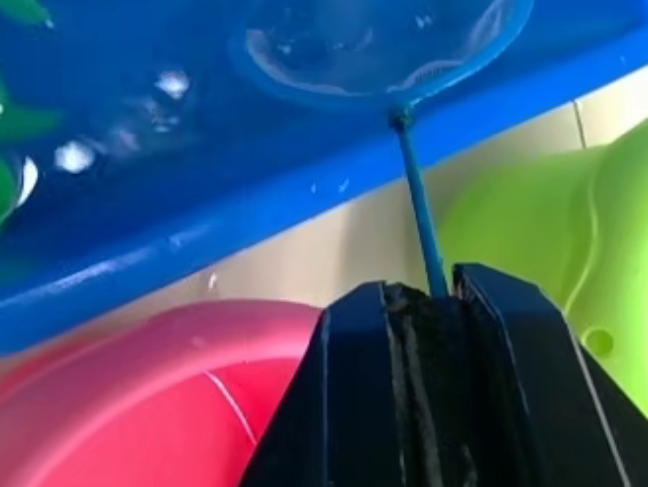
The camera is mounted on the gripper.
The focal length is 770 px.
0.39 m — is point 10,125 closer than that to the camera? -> yes
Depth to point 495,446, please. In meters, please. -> 0.065
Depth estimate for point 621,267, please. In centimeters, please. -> 19.7
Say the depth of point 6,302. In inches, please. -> 5.3
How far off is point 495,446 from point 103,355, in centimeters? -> 10.9
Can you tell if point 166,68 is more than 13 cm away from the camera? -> yes
